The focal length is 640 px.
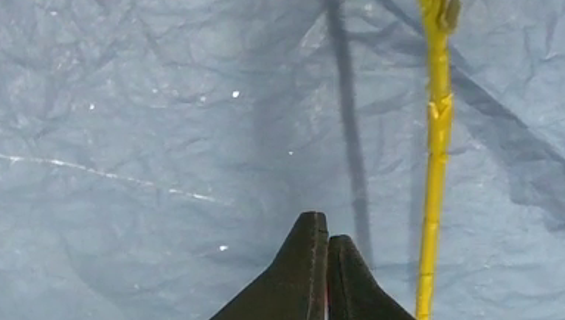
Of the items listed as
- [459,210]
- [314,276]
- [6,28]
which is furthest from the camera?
[459,210]

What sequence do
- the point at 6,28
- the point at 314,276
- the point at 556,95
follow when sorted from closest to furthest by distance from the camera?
the point at 314,276, the point at 6,28, the point at 556,95

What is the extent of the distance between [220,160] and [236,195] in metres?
0.017

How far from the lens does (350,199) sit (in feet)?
0.888

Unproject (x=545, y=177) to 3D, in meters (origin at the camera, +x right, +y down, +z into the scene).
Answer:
(0.115, 0.008, 0.271)

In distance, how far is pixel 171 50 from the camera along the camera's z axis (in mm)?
239

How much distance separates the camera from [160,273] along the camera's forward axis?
28.1 centimetres

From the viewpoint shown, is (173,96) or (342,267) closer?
(342,267)

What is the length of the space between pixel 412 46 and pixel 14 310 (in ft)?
0.666

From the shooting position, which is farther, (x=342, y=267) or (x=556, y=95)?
(x=556, y=95)

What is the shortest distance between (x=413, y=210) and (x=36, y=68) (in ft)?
0.527

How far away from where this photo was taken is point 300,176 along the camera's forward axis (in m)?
0.265

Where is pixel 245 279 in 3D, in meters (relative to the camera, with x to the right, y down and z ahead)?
(-0.016, 0.053, 0.287)

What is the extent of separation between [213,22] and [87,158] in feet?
0.242

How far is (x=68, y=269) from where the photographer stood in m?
0.277

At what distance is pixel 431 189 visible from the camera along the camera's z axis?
0.269 metres

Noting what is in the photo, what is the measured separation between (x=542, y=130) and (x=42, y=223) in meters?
0.210

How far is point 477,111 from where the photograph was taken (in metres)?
0.256

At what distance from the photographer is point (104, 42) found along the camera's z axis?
0.775 ft

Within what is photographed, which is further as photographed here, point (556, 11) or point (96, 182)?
point (96, 182)

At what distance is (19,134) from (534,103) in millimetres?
203

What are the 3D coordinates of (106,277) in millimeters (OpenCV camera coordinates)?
(-75, 51, 281)

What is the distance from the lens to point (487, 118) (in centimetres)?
25.7
